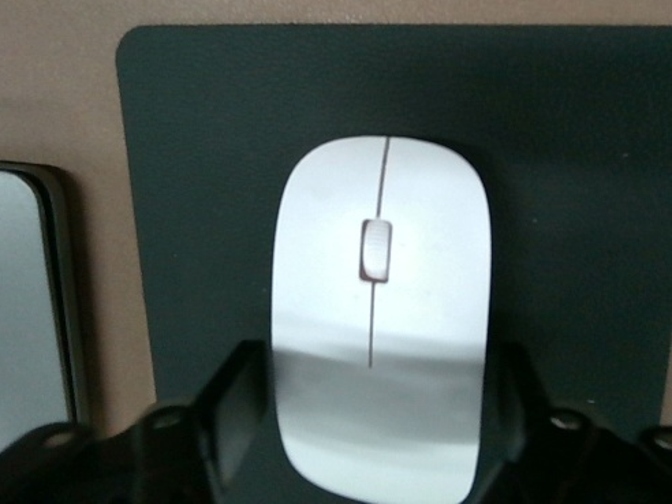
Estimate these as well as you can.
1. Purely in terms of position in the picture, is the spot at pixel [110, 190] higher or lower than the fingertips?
higher
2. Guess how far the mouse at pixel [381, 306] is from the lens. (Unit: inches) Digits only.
5.5
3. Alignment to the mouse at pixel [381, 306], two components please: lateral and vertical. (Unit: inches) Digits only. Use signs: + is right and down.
(0.1, -1.2)
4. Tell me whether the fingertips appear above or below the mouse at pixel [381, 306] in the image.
below
